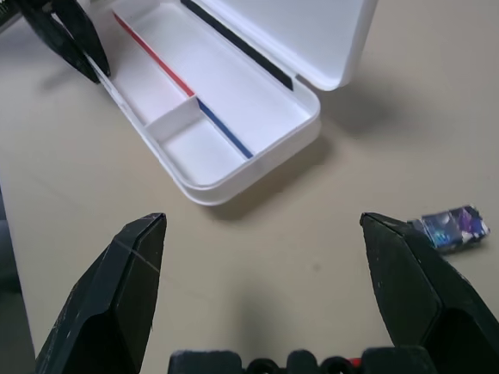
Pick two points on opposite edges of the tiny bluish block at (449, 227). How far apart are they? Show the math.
True span ≈ 1.7 cm
Edges: (444, 211), (457, 248)
Span in pixels = √((457 - 444)² + (248 - 211)²) = 39 px
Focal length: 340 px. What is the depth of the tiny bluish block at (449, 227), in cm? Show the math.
Depth = focal length × true span / span in pixels = 340 × 1.7 / 39 = 14.8 cm
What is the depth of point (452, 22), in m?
0.210
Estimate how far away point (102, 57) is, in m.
0.249
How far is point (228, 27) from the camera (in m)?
0.232
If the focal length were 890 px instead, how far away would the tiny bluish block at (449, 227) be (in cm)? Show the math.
Depth = focal length × true span / span in pixels = 890 × 1.7 / 39 = 38.8 cm
